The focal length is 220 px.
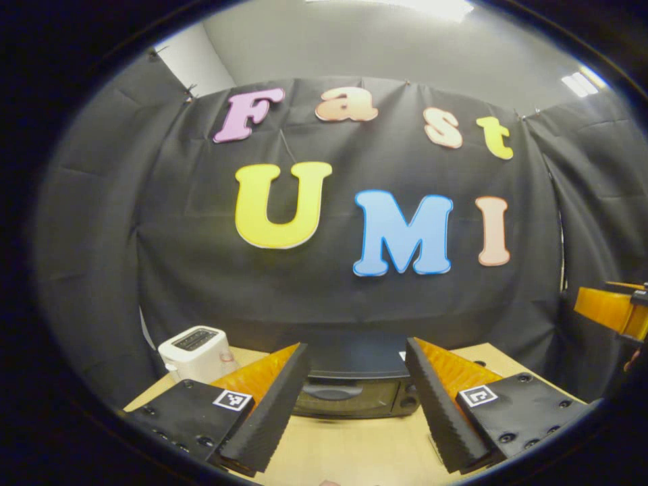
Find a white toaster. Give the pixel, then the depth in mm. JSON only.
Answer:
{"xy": [194, 351], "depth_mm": 411}

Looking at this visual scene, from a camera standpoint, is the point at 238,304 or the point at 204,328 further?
the point at 238,304

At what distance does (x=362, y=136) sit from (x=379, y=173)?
0.585 feet

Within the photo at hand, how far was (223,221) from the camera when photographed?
724mm

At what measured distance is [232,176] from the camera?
731 mm

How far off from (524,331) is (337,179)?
1.19 metres

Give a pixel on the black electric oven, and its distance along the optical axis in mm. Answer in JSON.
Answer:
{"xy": [354, 391], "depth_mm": 323}

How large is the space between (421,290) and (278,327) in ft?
1.73

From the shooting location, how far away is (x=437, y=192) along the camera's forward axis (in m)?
0.69

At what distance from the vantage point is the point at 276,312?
70.4 cm

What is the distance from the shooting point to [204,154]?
0.74 meters

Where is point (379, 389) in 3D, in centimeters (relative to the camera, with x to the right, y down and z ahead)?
(9.7, 32.9, 32.2)

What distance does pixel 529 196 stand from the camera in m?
0.63

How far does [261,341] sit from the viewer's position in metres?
0.71

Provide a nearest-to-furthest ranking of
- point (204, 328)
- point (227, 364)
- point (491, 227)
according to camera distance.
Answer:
point (227, 364)
point (204, 328)
point (491, 227)

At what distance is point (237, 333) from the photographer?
2.355ft

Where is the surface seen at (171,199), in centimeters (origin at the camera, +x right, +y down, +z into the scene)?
(-66.4, -21.4, 74.5)

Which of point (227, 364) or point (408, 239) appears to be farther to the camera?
point (408, 239)

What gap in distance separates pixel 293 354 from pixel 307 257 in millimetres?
574
